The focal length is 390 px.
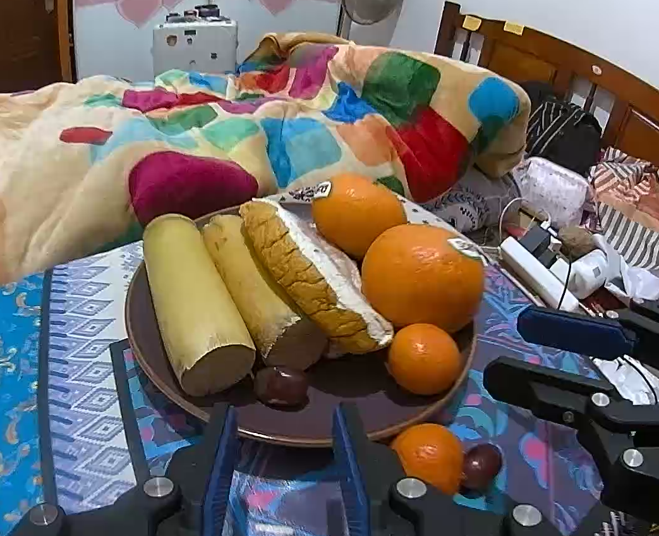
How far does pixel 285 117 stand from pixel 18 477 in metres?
0.607

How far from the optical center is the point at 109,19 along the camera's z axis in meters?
1.364

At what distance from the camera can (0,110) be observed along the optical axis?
52.6 cm

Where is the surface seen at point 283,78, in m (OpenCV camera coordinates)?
(-0.107, -0.500, 0.927)

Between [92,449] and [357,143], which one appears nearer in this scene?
[92,449]

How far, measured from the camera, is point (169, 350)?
14.7 cm

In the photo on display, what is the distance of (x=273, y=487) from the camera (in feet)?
0.460

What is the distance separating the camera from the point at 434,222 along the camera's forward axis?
1.079 ft

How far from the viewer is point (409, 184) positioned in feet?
1.946

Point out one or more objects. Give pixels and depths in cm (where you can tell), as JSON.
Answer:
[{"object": "dark round fruit", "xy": [281, 386], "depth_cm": 16.1}, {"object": "wooden headboard", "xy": [602, 92]}, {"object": "peeled pomelo wedge", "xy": [311, 282], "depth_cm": 16.2}, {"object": "small mandarin", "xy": [423, 359], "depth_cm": 16.0}, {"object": "bulky coloured blanket", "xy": [172, 149], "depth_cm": 40.7}, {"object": "brown plate", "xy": [323, 388], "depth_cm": 17.7}]

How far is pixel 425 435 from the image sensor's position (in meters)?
0.136

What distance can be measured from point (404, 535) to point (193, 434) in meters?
0.122

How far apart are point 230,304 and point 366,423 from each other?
0.078 metres

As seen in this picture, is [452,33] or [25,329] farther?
[452,33]

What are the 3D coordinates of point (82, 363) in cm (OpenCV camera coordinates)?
(-13.2, 4.9, 17.3)

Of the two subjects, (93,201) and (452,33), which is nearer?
(93,201)

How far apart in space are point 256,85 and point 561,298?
0.872 metres

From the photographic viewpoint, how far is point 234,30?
1.396 metres
